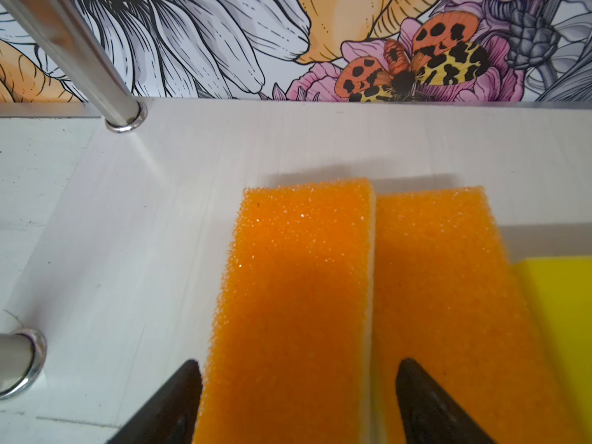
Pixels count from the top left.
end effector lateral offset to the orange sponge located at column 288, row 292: left 0.6 centimeters
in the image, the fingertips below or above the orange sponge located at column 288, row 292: below
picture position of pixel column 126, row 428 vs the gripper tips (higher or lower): lower
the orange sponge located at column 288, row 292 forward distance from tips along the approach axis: 2.8 centimeters
